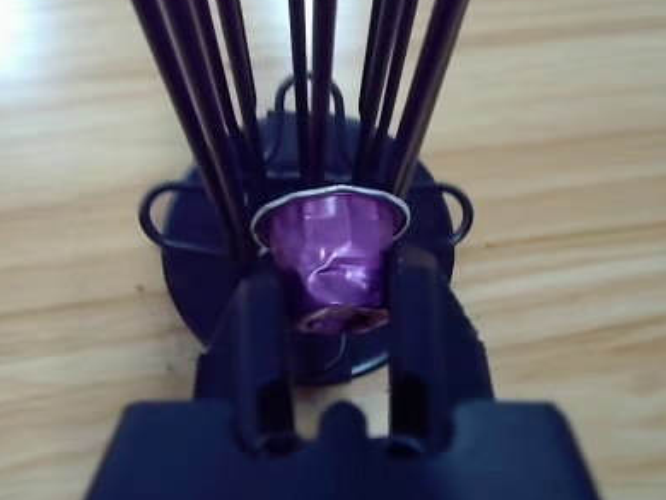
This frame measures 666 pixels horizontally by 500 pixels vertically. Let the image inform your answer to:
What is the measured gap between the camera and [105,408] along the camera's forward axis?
175mm

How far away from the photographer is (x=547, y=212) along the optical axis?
213 mm

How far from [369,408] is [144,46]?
0.599 feet

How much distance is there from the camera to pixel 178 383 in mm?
180

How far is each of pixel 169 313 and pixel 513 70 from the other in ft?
0.606

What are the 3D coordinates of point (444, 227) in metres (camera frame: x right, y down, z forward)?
(0.043, -0.008, 0.196)

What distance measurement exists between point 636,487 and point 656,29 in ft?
0.697

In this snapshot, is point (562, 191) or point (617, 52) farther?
point (617, 52)

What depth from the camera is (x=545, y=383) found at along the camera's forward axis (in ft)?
0.614

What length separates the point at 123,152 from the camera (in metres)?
0.212

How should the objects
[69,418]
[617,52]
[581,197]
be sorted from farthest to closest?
[617,52]
[581,197]
[69,418]

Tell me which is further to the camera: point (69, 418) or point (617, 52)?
point (617, 52)

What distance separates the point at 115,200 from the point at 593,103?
0.212 metres

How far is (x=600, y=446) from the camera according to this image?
180 mm

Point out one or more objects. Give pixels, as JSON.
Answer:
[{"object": "purple capsule", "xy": [333, 250]}]

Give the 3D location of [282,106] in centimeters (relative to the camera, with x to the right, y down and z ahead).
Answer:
(-1.9, -5.5, 20.0)

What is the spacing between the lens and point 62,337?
18.4cm

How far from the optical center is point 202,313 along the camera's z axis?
183 millimetres
